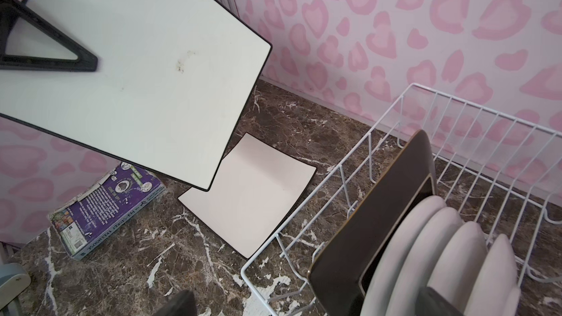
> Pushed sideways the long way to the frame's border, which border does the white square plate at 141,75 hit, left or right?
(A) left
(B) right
B
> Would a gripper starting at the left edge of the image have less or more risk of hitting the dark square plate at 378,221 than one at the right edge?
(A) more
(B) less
B
